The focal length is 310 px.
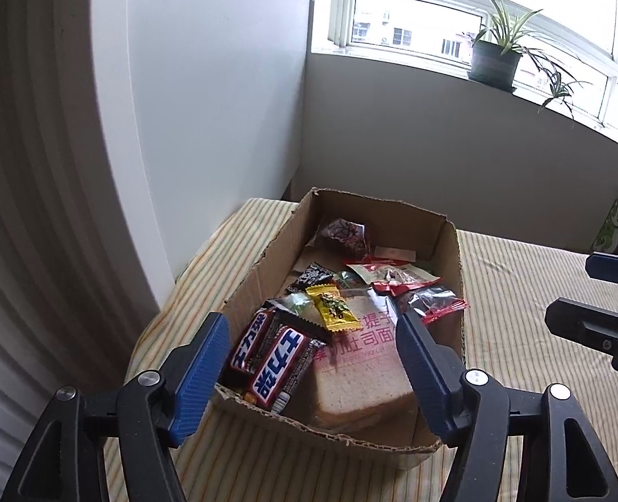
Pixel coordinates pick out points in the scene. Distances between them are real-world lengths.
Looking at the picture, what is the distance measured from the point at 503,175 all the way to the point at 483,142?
0.125m

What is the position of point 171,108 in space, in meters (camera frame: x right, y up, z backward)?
(-0.118, 0.120, -0.223)

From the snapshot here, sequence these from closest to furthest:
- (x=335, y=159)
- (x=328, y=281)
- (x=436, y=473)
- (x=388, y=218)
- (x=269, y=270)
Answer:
(x=436, y=473)
(x=269, y=270)
(x=328, y=281)
(x=388, y=218)
(x=335, y=159)

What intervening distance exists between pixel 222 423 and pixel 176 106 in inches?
10.35

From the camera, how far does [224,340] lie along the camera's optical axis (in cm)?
10.8

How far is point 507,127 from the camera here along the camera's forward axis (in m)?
0.647

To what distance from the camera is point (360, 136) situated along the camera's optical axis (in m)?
0.760

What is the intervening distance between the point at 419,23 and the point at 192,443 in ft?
5.378

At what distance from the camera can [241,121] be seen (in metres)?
0.382

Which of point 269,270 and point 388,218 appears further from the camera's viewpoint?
point 388,218

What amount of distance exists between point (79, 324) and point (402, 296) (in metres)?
0.359

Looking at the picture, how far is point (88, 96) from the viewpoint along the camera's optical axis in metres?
0.130

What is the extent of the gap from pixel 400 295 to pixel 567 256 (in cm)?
37.8

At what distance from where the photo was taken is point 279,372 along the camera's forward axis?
18.7 cm

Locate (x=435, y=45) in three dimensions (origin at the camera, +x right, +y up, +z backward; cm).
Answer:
(61.1, 98.8, -114.7)

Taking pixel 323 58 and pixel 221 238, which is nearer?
pixel 221 238

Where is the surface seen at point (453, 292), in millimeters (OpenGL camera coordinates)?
(117, -35, -230)

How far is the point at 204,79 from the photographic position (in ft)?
0.857

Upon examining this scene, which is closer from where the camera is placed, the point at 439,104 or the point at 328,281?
the point at 328,281

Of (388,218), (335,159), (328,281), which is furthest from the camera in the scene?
(335,159)

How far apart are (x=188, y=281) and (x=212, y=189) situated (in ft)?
0.378

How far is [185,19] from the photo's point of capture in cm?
19.3

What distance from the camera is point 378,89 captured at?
2.207 ft
